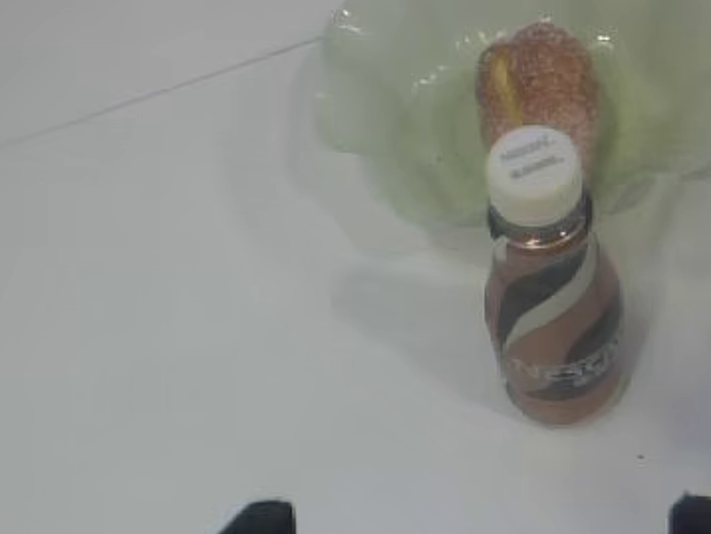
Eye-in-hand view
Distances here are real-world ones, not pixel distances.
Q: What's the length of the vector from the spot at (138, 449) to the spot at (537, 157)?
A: 10.4 in
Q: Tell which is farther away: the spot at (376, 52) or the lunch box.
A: lunch box not visible
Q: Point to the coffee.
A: (555, 294)
